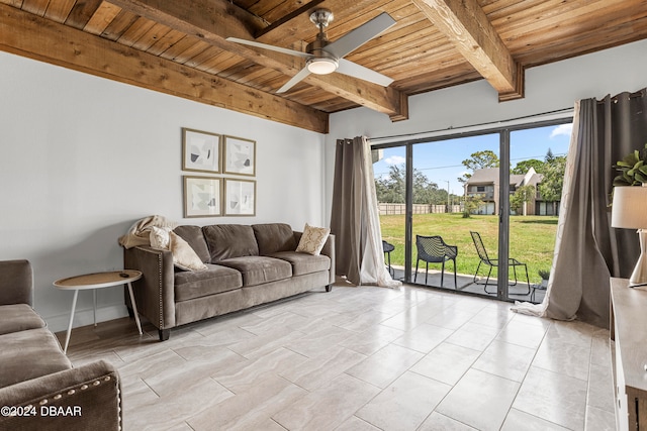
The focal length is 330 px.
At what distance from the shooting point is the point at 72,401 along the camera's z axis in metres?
0.92

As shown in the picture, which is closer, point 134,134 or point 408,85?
point 134,134

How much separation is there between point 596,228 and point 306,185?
356 centimetres

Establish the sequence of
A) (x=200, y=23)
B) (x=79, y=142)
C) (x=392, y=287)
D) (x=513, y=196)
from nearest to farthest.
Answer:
(x=200, y=23) < (x=79, y=142) < (x=513, y=196) < (x=392, y=287)

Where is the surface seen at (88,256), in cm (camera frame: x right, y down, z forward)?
(-217, 38, 308)

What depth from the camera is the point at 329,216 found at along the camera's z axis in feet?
17.9

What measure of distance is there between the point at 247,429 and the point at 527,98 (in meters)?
4.01

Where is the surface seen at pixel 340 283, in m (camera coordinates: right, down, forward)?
(0.25, 1.00, 4.89)

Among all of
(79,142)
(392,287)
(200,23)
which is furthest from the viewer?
(392,287)

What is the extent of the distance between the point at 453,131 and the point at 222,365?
11.9 feet

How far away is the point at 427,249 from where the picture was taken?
4.46 m

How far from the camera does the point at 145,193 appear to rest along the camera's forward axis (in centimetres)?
342

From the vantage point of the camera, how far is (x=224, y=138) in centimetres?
408

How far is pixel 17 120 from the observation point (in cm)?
268

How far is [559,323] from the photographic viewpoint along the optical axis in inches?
124

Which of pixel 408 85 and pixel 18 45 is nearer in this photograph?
pixel 18 45

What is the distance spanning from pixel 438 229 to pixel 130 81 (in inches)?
155

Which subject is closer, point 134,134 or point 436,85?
point 134,134

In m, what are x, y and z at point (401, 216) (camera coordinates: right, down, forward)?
(1.13, 0.01, 4.78)

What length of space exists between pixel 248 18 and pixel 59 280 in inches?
105

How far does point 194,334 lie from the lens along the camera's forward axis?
2.87m

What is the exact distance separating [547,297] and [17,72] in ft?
16.9

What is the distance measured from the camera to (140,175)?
3379 millimetres
